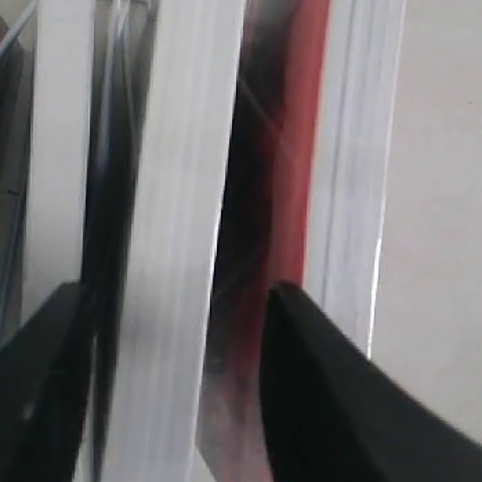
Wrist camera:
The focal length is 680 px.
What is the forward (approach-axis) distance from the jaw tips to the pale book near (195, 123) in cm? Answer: approximately 2.8 centimetres
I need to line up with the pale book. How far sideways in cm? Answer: right: 0.3 centimetres
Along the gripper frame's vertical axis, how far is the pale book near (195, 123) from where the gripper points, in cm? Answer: up: 2.9 centimetres
